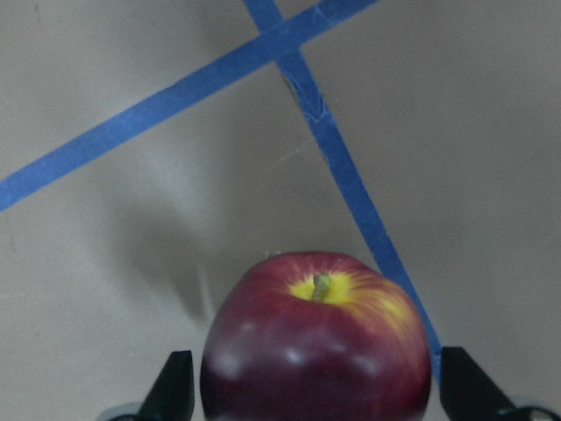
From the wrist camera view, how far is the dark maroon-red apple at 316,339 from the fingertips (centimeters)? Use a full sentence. The gap between the jaw tips and the dark maroon-red apple at 316,339 is about 3.6 cm.
